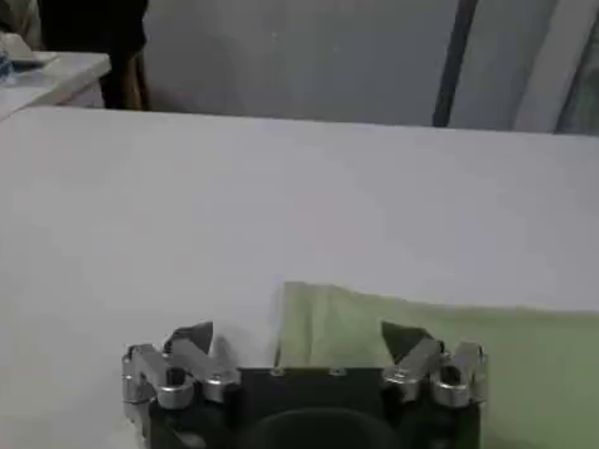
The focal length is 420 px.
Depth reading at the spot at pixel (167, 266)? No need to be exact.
Close to 0.27 metres.
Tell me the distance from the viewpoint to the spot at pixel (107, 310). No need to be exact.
Depth: 0.24 metres.
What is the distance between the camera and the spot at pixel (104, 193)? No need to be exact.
Looks like 0.34 metres.
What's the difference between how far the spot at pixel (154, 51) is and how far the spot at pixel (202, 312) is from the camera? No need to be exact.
About 1.40 metres.
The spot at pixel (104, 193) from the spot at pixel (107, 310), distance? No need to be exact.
It comes to 0.14 metres.
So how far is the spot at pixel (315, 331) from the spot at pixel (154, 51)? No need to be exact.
Looks like 1.71 metres.
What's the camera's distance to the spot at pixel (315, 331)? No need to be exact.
Estimated at 0.23 metres.
